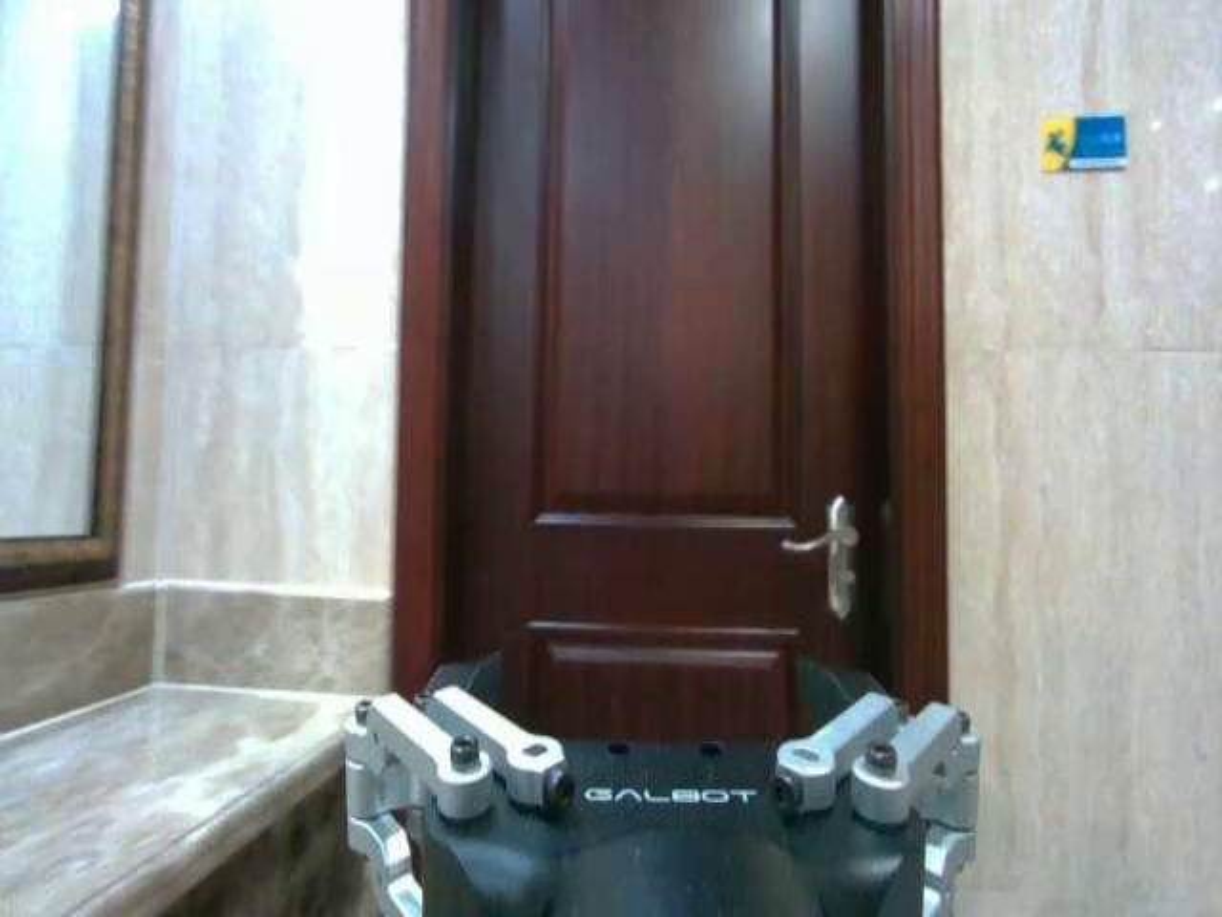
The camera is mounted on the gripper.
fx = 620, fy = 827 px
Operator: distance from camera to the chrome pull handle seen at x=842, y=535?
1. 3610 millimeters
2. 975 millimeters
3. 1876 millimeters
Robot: 2
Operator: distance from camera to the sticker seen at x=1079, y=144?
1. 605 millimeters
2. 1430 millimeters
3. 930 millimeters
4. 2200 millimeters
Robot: 3
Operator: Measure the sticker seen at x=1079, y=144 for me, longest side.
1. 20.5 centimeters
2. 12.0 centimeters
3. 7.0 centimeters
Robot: 2
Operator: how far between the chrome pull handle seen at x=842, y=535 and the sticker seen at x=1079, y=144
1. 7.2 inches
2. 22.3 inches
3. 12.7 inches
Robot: 2
